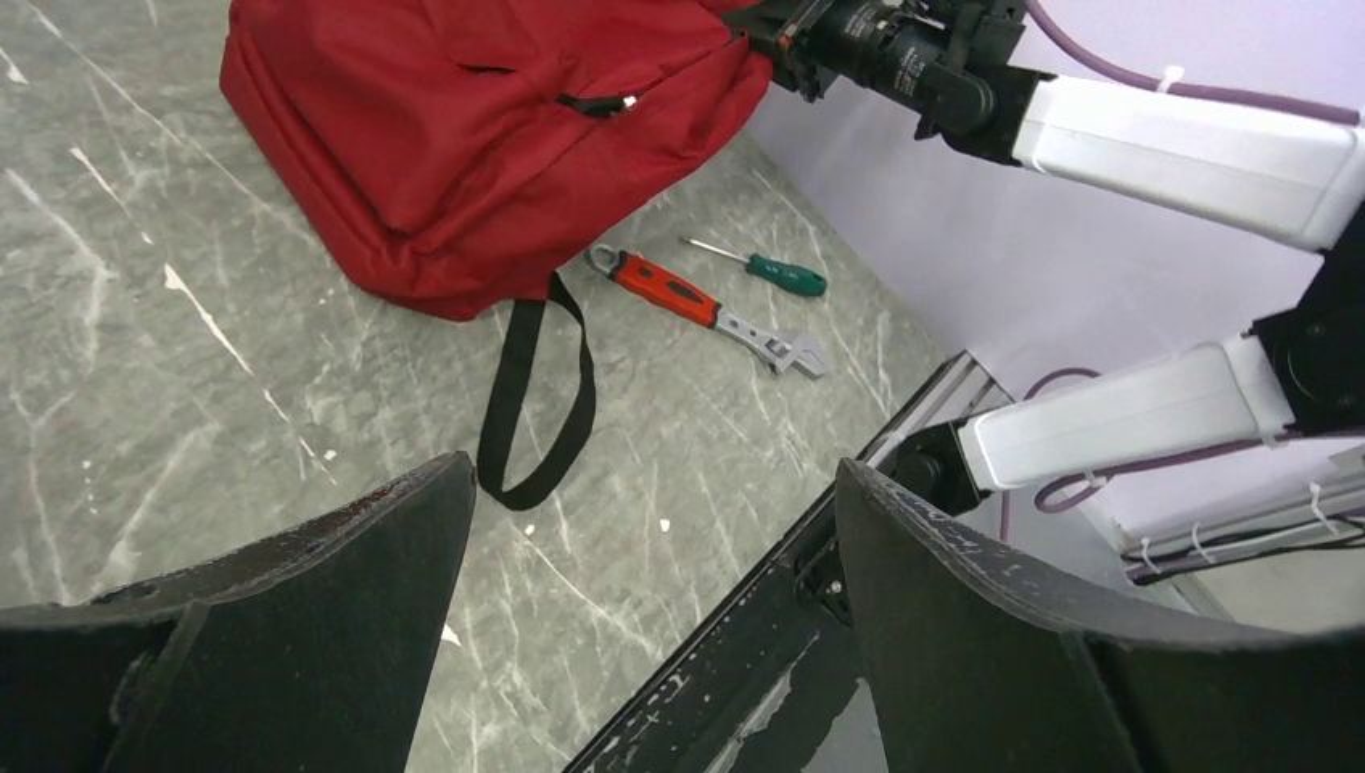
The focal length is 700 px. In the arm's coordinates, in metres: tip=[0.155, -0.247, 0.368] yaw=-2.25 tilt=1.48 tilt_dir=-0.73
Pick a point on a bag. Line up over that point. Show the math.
Bag: at (470, 128)
Spot straight below the gripper: (413, 707)
Error right in the picture ≈ -0.054 m (as if seen from straight overhead; perspective puts the point's pixel right of the landing spot)
Error up in the picture ≈ 0.311 m
Picture right, in the arm's axes = (cos(yaw), sin(yaw)) = (cos(-2.25), sin(-2.25)) = (-0.628, -0.778)
Picture up, in the arm's axes = (-sin(yaw), cos(yaw)) = (0.778, -0.628)
Move = error right × picture right + error up × picture up = -0.054 × (-0.628, -0.778) + 0.311 × (0.778, -0.628) = (0.276, -0.153) m
Target = tip + move = (0.155, -0.247) + (0.276, -0.153) = (0.431, -0.400) m
Distance to move = √(0.276² + (-0.153)²) = 0.316 m
Lined up to begin with (within 0.02 m)? 0.316 ≥ 0.02, so no
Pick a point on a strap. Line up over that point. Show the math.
Strap: at (519, 498)
Spot straight below the gripper: (413, 707)
Error right in the picture ≈ 0.043 m
Error up in the picture ≈ 0.143 m
Picture right, in the arm's axes = (cos(yaw), sin(yaw)) = (cos(-2.25), sin(-2.25)) = (-0.628, -0.778)
Picture up, in the arm's axes = (-sin(yaw), cos(yaw)) = (0.778, -0.628)
Move = error right × picture right + error up × picture up = 0.043 × (-0.628, -0.778) + 0.143 × (0.778, -0.628) = (0.084, -0.123) m
Target = tip + move = (0.155, -0.247) + (0.084, -0.123) = (0.239, -0.370) m
Distance to move = √(0.084² + (-0.123)²) = 0.149 m
Lined up to begin with (within 0.02 m)? 0.149 ≥ 0.02, so no
